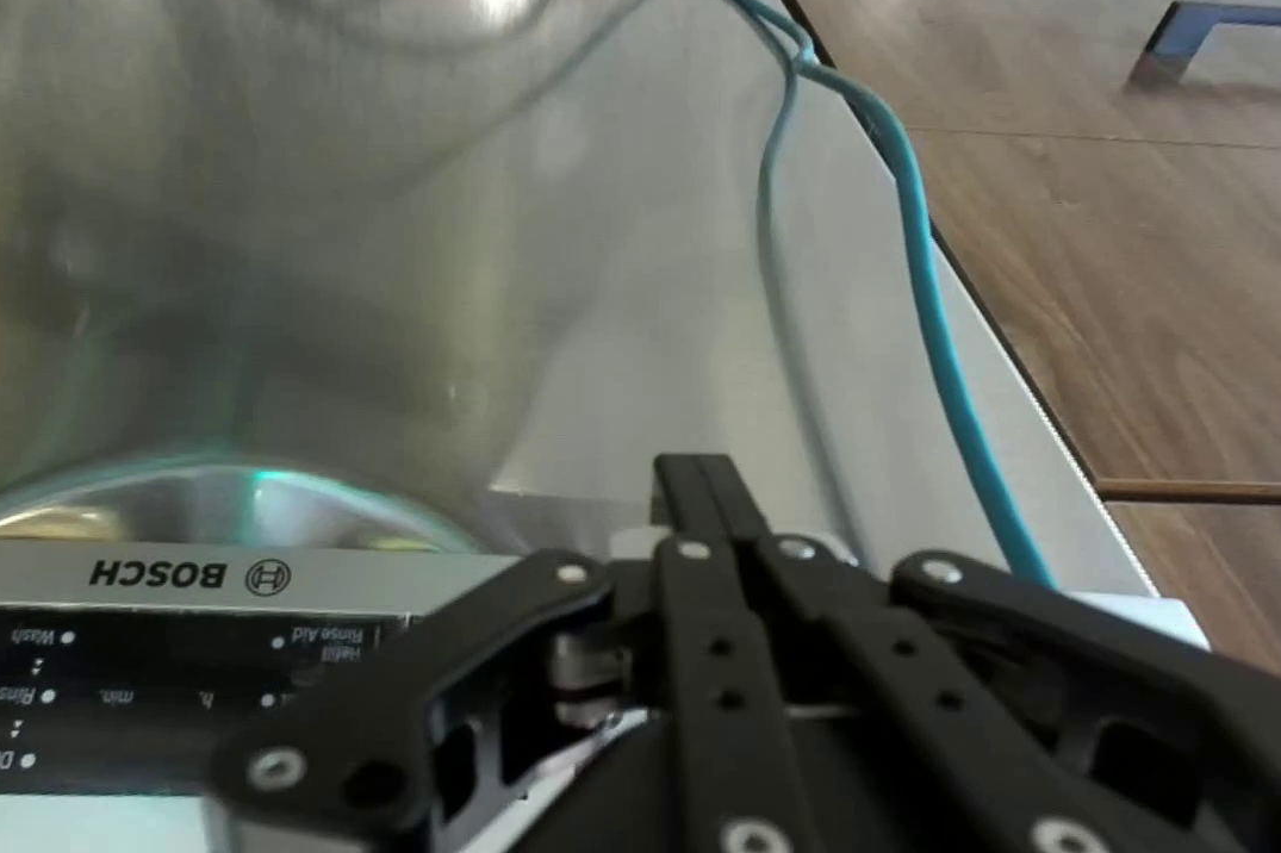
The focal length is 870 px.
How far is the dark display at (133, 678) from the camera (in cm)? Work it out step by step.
Actual span ≈ 4.4 cm
Edges: (132, 792), (134, 613)
Span in pixels = sqrt((134 - 132)^2 + (792 - 613)^2) = 179 px
Depth = focal length * actual span / span in pixels = 870 * 4.4 / 179 = 21.4 cm
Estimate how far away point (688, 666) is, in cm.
9.3
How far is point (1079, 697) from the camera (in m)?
0.105
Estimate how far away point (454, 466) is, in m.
0.296
